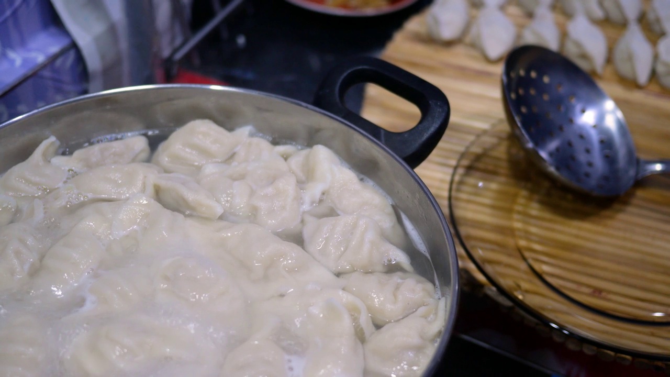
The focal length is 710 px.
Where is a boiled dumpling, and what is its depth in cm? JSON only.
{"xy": [258, 259], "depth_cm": 35.7}
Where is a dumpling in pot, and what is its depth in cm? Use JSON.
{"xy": [352, 246], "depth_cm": 36.7}
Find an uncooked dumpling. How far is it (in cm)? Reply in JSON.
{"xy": [634, 55], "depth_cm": 56.0}
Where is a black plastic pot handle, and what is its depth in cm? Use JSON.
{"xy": [399, 86], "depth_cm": 39.6}
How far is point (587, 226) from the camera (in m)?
0.456
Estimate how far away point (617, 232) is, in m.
0.453
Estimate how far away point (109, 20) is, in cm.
49.1
